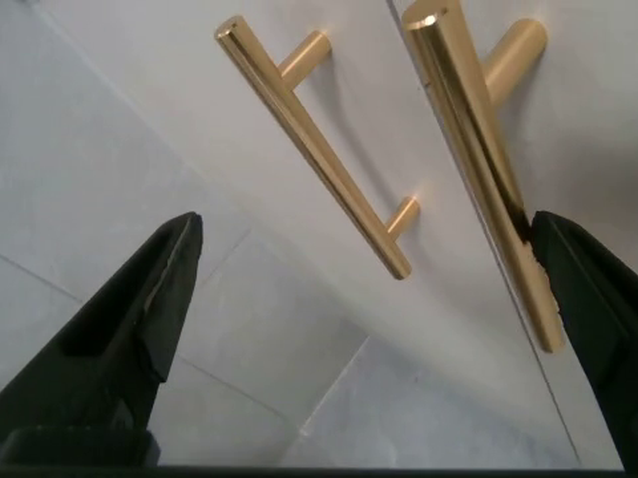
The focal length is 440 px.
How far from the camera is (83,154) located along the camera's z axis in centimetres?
46.4

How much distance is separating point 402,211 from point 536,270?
0.092m

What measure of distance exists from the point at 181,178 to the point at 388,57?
0.429 meters

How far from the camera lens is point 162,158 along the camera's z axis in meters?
0.509

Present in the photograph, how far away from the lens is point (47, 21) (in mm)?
405

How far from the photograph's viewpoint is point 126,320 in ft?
0.286

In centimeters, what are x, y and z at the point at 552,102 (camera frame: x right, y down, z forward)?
(6.7, -3.9, 12.1)

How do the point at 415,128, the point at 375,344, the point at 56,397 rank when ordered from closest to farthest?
the point at 56,397 → the point at 415,128 → the point at 375,344

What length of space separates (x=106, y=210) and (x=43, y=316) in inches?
5.42

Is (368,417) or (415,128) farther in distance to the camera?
(368,417)

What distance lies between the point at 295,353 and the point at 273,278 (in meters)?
0.158

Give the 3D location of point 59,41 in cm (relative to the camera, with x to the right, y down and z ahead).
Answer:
(-24.4, -18.6, 41.7)

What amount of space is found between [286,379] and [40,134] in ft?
1.654

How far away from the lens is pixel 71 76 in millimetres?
434

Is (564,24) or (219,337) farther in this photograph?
(219,337)

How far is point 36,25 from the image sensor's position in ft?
1.330

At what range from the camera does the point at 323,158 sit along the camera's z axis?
17.1 centimetres

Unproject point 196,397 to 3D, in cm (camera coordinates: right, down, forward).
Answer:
(-17.9, 23.3, 64.6)

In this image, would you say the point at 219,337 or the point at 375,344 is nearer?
the point at 219,337

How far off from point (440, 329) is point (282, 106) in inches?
11.67

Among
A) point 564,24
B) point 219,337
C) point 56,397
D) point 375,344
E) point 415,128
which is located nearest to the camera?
point 56,397

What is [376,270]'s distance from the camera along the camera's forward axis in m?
0.372

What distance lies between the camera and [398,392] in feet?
2.487
